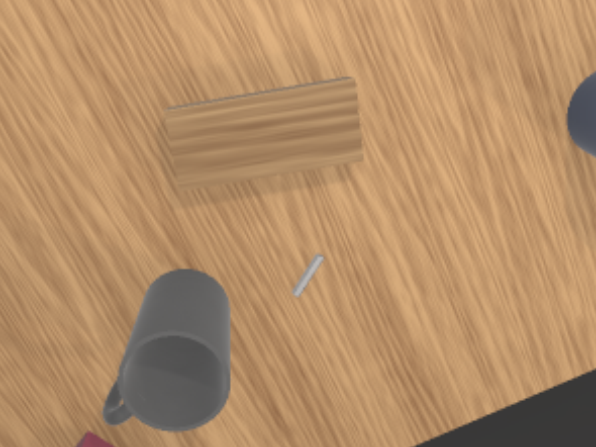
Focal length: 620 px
If I'm looking through this camera, how far away is the mug @ 174,365?
(A) 42.4 cm (B) 26.0 cm
(A)
what's the real distance the mug @ 174,365 to the block @ 265,134
(A) 33.6 cm (B) 17.2 cm
(B)
Calculate the distance from the spot at pixel 356,134 to the spot at pixel 227,13.
(A) 11.4 cm (B) 7.4 cm
(A)
The block @ 265,134 is how far from the camera?
(A) 39.0 cm (B) 21.8 cm
(A)
depth of the spot at pixel 112,263
(A) 75.8 cm (B) 43.3 cm
(B)
Could you tell me how far apart the spot at pixel 279,203 and the spot at pixel 112,263 really are?
(A) 45.3 cm (B) 29.7 cm (C) 12.8 cm (D) 19.5 cm
(C)
